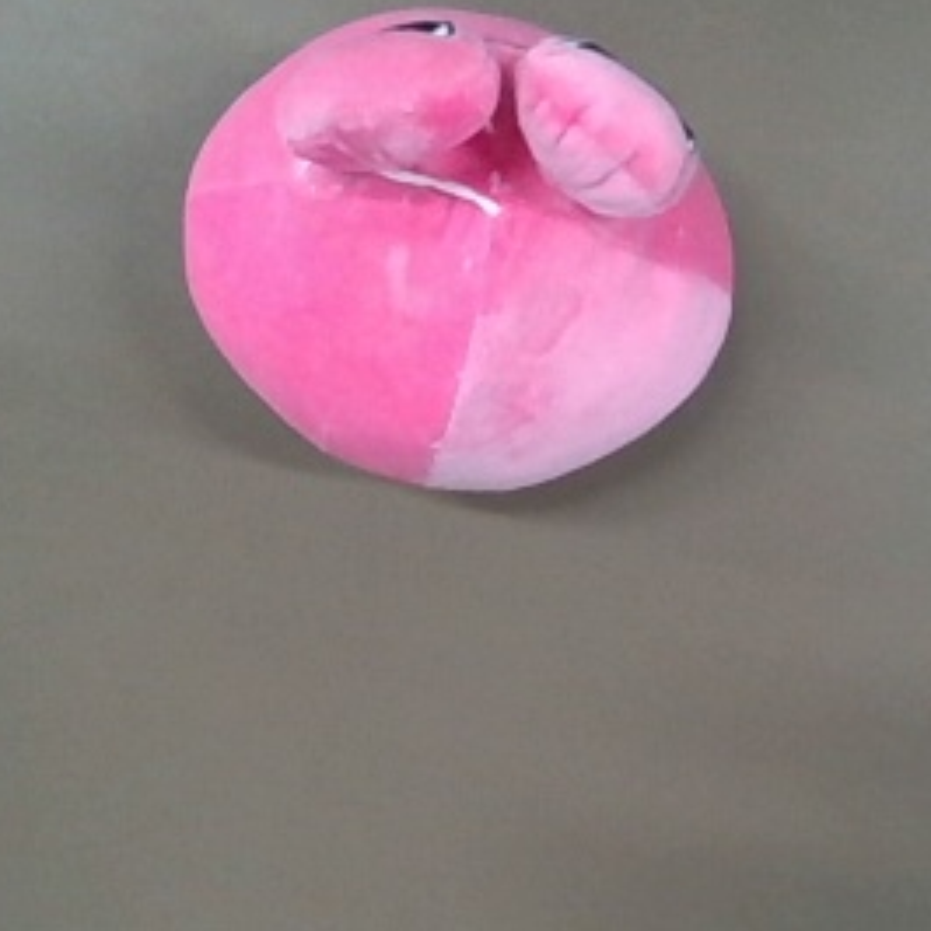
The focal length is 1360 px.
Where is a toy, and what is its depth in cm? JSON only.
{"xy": [460, 222], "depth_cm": 40.0}
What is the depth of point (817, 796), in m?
0.583
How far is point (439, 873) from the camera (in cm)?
58.7
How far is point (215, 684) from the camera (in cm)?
57.0
